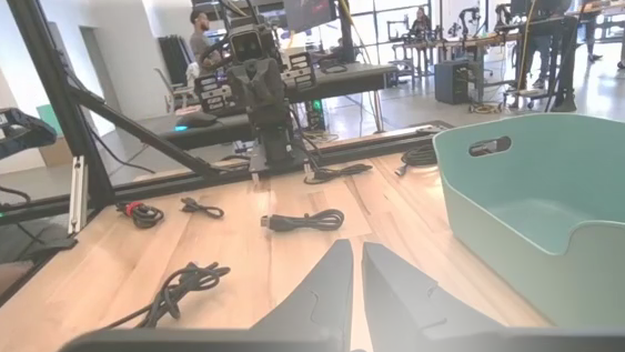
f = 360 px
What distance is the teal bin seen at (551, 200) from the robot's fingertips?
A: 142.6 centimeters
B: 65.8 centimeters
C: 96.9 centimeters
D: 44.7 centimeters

D

